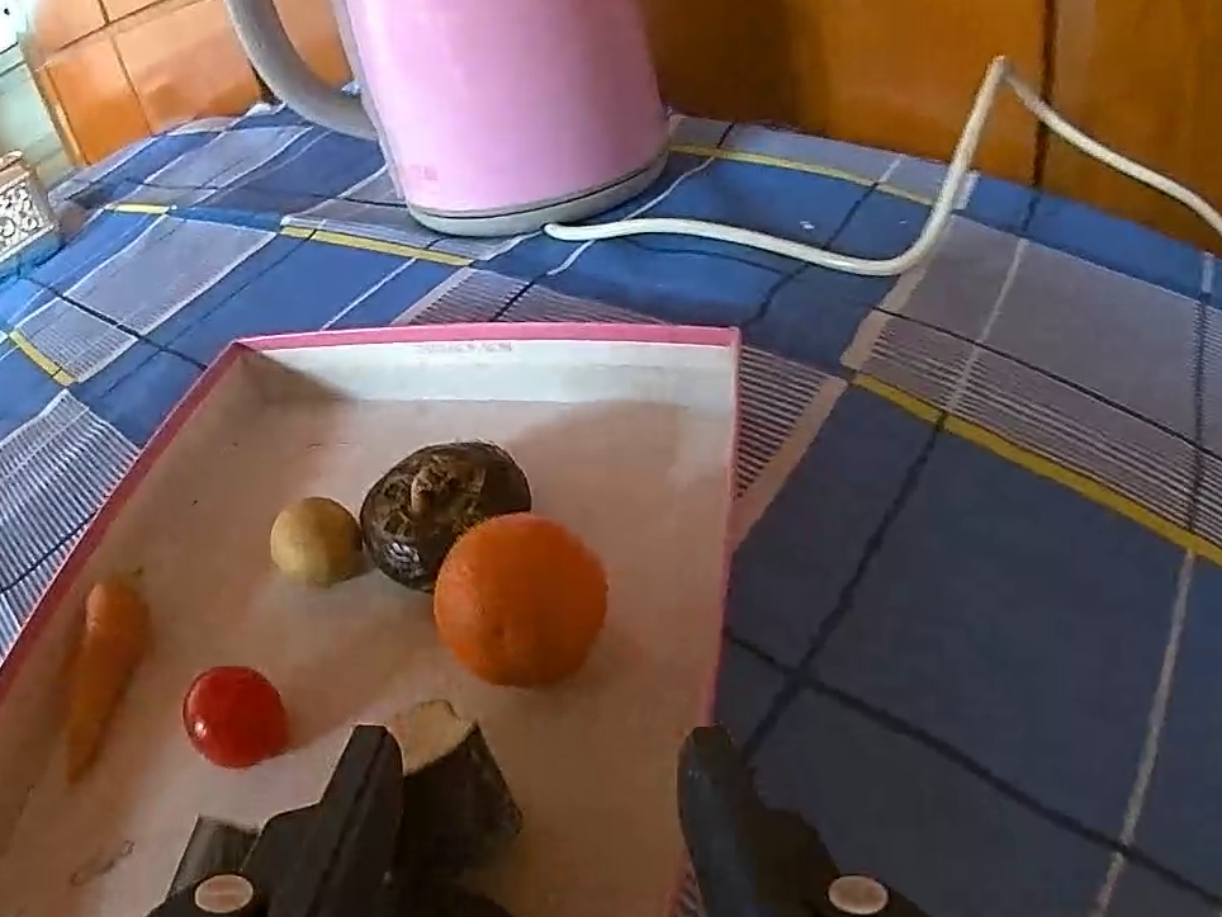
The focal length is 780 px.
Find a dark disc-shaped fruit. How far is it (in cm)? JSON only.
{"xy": [439, 490], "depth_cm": 20.0}
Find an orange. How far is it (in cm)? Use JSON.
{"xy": [516, 587], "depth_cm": 16.5}
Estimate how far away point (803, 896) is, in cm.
7.3
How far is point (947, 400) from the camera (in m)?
0.23
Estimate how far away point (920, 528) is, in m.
0.20
